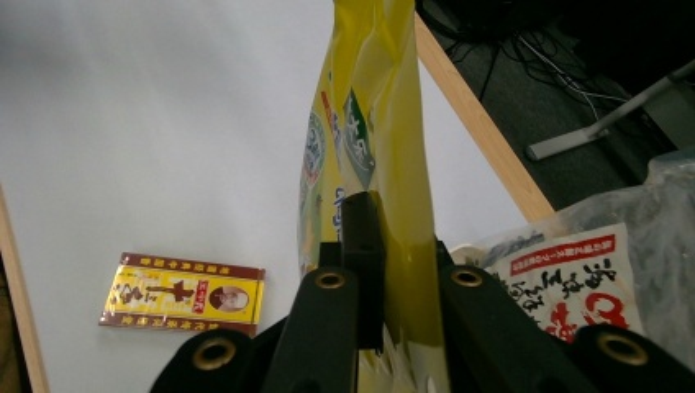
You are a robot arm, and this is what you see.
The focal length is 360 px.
Question: Estimate how far from the lens the spot at (58, 138) is. Answer in inches.
Answer: 13.5

Question: From the camera, how far is the spot at (279, 267)? Answer in inches.
Answer: 13.8

Question: From the camera's point of view, is the spot at (497, 99) or the spot at (99, 349) farther away?
Answer: spot at (497, 99)

Question: Determine whether the spot at (63, 71) or the spot at (492, 159) is closer to the camera.
Answer: spot at (63, 71)

Question: What depth does the camera see the spot at (171, 46) at? Answer in inches.
Answer: 16.6

Question: What's the length of the vector from the spot at (279, 267) to the spot at (99, 349)? Answer in inches.
Answer: 6.2

Question: What distance is there between the spot at (497, 99) and the spot at (63, 71)? Answer in inches.
Answer: 61.8

